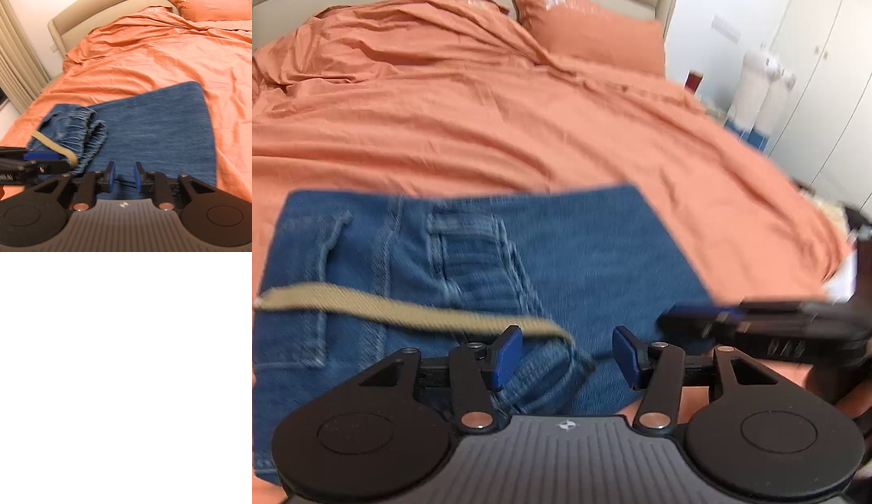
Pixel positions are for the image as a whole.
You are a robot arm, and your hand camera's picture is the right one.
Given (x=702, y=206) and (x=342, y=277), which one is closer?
(x=342, y=277)

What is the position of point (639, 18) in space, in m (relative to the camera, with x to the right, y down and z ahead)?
(0.394, -1.230, 1.196)

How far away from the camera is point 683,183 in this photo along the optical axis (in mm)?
535

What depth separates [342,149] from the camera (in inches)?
13.43

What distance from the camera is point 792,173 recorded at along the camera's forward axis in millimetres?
1827

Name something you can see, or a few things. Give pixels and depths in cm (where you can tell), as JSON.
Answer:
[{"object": "orange pillow", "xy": [589, 30], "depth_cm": 95.0}, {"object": "tan drawstring", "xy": [403, 310]}, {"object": "orange duvet", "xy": [484, 111], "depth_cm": 54.5}]

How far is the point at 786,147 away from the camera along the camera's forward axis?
1.806 metres

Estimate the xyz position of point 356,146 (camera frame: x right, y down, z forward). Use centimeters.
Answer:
(-30.6, -15.7, 35.2)

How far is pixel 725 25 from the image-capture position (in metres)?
1.347

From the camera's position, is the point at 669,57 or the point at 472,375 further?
the point at 669,57

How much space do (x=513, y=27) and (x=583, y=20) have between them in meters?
0.367

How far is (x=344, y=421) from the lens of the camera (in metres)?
0.048

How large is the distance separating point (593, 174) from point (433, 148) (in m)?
0.250

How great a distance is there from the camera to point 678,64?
1491 millimetres

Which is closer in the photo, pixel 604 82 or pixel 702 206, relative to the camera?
pixel 702 206

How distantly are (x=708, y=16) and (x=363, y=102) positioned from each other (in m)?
1.938

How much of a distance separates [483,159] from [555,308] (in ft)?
0.855

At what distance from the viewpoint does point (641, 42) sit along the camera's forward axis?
108.3 cm
